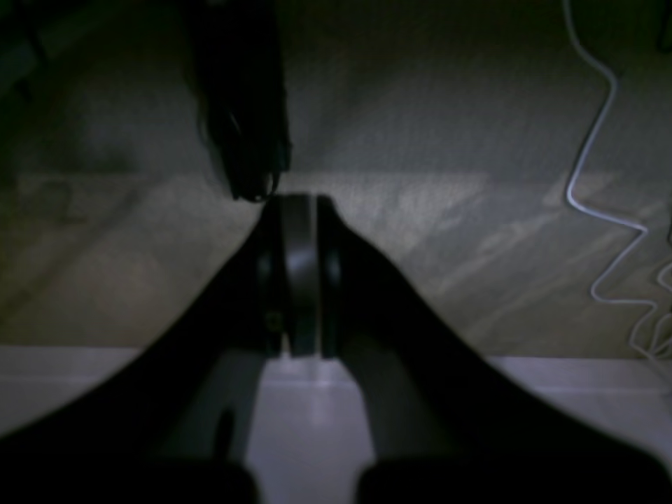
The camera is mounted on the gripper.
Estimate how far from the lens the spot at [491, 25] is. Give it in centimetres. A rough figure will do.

Looks like 50 centimetres.

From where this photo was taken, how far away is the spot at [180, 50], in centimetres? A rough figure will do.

50 centimetres from the camera.

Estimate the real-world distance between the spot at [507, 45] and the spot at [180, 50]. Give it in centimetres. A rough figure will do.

Close to 44 centimetres.

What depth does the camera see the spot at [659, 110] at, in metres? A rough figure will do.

0.61 metres from the camera.

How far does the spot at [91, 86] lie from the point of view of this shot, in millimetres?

The spot at [91, 86] sits about 525 millimetres away.

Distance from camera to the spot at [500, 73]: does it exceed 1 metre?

No

